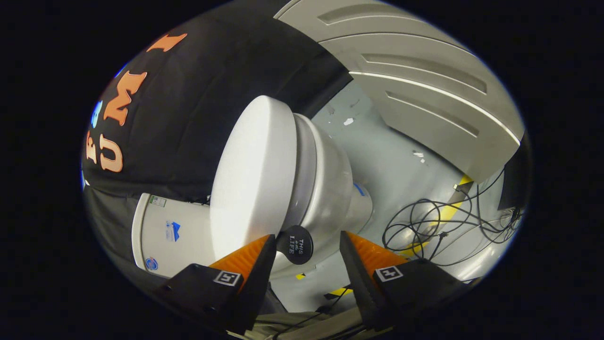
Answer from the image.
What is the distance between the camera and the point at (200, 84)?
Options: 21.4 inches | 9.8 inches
21.4 inches
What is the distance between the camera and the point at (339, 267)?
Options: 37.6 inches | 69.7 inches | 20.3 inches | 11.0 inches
20.3 inches
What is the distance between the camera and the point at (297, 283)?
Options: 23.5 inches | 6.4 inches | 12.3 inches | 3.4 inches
23.5 inches
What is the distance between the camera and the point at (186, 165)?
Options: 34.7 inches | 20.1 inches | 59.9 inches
34.7 inches
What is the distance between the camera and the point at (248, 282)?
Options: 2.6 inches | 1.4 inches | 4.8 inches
2.6 inches
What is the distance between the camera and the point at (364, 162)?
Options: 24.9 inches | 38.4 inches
24.9 inches
